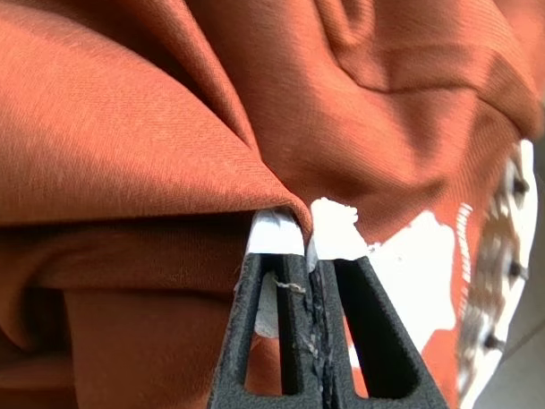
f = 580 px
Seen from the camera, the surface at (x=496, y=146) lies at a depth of 0.198 m.
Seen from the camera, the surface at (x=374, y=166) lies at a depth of 0.139 m.
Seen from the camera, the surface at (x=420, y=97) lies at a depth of 0.157 m.
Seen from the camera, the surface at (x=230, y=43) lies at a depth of 0.137 m.
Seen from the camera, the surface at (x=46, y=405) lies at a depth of 0.166 m.
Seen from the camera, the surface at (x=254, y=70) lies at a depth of 0.136 m.
